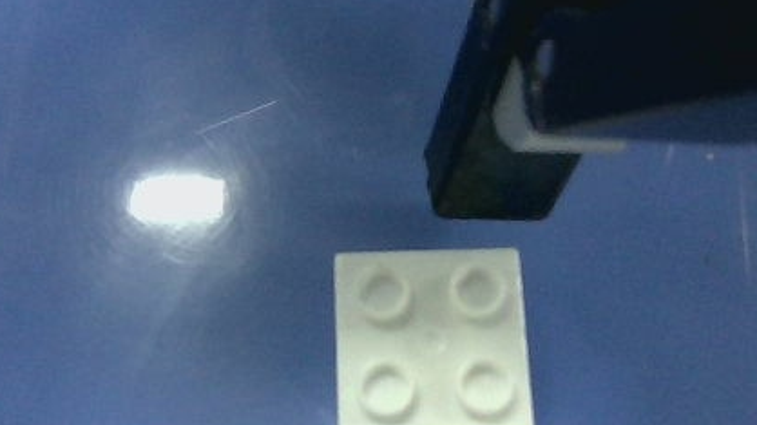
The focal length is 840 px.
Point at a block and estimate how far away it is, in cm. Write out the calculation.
Pixel: (430, 322)
Edge pixels: (337, 351), (525, 342)
Size in pixels = sqrt((525 - 337)^2 + (351 - 342)^2) = 188 px
Real size: about 3.1 cm
Distance from the camera = focal length * real size / size in pixels = 840 * 3.1 / 188 = 13.9 cm
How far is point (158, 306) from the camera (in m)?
0.165
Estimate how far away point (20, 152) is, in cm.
17.5
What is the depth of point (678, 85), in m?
0.065
